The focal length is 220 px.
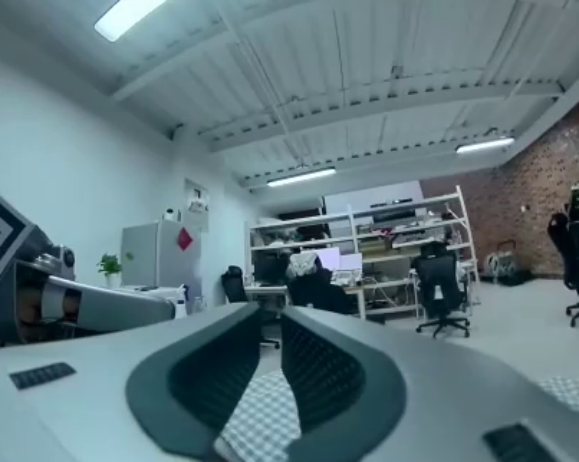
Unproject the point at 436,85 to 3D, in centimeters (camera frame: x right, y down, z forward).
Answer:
(177.4, -164.8, 196.1)

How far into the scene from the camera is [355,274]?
2806 mm

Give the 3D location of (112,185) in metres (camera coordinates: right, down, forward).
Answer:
(-1.572, -0.366, 1.549)

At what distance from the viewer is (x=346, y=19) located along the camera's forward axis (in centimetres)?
122.3

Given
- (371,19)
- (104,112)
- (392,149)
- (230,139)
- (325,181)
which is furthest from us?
(325,181)

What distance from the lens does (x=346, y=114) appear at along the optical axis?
2339 millimetres

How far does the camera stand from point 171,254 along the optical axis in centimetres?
158.4

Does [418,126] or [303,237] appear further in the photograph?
[303,237]

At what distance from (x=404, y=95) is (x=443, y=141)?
1.80 m

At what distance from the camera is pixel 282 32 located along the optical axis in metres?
1.32

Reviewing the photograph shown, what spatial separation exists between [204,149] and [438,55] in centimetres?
300.7

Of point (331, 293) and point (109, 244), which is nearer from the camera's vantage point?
point (109, 244)

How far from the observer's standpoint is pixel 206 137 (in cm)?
269.2

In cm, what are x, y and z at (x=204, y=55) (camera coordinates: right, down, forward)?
(-72.7, -152.6, 143.5)

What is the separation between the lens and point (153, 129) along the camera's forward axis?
2.02m

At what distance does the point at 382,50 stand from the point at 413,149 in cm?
241.2

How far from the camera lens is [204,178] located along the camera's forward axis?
8.652 ft

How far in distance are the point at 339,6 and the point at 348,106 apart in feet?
4.58

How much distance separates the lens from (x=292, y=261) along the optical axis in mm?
2229

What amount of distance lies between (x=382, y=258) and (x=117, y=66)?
13.585 feet

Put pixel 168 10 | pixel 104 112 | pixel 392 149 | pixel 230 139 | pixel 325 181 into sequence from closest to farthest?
pixel 168 10, pixel 104 112, pixel 230 139, pixel 392 149, pixel 325 181

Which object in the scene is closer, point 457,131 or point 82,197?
point 82,197

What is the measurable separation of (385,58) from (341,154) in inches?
80.94
